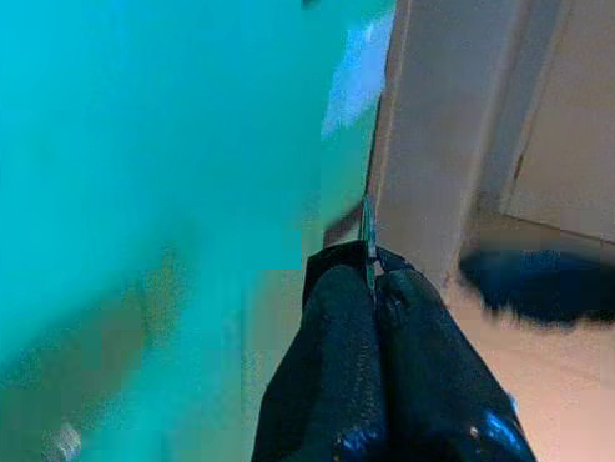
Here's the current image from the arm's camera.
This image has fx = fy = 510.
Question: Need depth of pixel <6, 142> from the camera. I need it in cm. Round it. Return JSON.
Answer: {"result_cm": 10}

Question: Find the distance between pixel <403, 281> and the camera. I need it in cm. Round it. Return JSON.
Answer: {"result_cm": 8}

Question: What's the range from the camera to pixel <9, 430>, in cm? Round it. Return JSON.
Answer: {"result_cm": 12}

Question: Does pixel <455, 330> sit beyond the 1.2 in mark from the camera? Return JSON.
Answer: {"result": true}

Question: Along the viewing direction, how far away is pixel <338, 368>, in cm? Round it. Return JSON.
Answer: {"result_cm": 6}

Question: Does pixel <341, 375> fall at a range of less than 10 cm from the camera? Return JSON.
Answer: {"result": true}

